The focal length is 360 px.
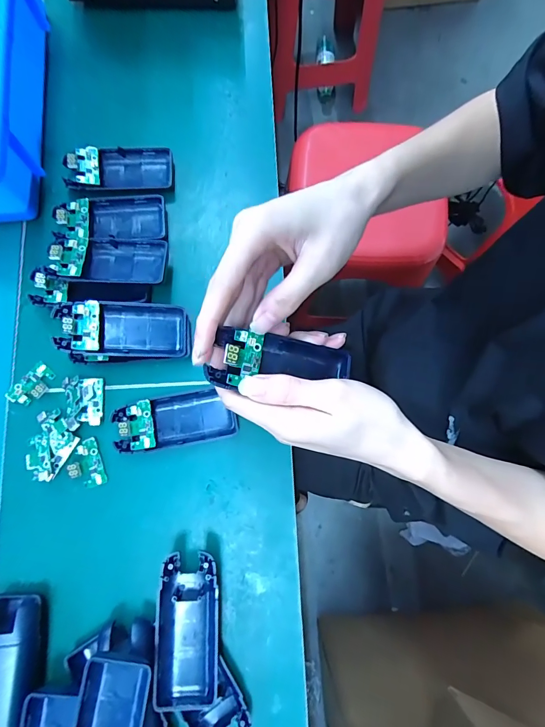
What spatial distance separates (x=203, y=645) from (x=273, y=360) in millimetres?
227

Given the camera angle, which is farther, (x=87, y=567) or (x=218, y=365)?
(x=87, y=567)

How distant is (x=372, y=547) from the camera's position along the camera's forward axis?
3.421 ft

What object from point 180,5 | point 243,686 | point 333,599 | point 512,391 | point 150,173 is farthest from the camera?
point 333,599

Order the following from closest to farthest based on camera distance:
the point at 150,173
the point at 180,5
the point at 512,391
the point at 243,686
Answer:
the point at 243,686
the point at 512,391
the point at 150,173
the point at 180,5

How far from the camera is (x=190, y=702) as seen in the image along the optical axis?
0.873 feet

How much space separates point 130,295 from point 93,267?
0.133 feet

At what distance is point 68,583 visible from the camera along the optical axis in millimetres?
302

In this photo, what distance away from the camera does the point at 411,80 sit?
1315 millimetres

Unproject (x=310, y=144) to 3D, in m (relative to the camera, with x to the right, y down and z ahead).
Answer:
(0.074, -0.425, 0.709)

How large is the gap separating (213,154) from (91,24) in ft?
0.695

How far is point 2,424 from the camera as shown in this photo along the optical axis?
0.321 meters

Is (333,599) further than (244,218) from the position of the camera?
Yes

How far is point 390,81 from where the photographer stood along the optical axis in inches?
50.59

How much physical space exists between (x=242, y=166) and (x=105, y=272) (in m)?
0.175

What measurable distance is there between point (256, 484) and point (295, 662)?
0.142 metres

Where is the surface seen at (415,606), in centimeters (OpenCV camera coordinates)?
(38.7, 66.0, 99.1)

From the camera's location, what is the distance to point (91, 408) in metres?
0.317

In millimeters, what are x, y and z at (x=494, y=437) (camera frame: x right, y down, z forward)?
(223, 74, 365)

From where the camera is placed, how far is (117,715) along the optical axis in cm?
25.8

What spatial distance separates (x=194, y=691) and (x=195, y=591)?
0.068 metres

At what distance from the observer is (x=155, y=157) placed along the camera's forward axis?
1.192 feet

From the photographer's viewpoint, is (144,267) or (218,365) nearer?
(218,365)
